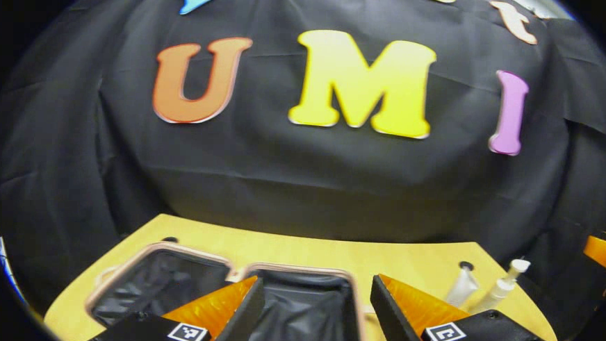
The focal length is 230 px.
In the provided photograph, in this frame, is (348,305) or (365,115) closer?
(348,305)

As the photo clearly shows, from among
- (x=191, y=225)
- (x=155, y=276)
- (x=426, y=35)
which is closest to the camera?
(x=155, y=276)

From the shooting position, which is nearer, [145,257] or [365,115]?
[145,257]

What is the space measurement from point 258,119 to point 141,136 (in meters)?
0.404

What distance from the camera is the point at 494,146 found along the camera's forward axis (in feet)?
1.474

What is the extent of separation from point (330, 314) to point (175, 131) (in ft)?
2.058

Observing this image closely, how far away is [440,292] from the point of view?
34.5 cm

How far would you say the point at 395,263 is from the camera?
0.471 m

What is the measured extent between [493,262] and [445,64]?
0.658 metres

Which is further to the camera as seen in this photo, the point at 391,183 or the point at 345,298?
the point at 391,183

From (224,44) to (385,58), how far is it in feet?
1.365

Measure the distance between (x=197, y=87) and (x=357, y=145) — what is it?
454 mm

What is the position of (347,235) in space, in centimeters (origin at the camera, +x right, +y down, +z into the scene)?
(11.9, 20.2, 56.7)

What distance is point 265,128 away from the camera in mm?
516

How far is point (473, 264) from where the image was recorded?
1.384 ft

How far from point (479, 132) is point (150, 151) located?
953 mm

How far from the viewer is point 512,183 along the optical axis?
1.524ft

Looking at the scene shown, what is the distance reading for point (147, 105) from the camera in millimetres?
530

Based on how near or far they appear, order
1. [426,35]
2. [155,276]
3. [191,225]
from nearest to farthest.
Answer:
[155,276] < [426,35] < [191,225]

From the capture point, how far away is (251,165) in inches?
21.29

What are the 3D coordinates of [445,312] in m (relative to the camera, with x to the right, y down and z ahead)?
(0.067, 0.076, 0.067)

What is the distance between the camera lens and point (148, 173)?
1.892ft

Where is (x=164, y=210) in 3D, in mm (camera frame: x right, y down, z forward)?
(-466, 140, 618)
